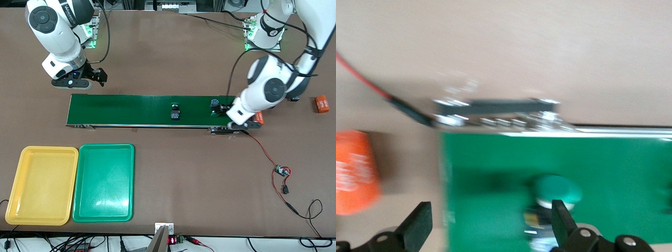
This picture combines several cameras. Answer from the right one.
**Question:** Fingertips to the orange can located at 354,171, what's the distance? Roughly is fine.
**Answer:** 0.16 meters

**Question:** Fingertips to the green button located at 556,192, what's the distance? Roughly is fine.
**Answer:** 0.08 meters

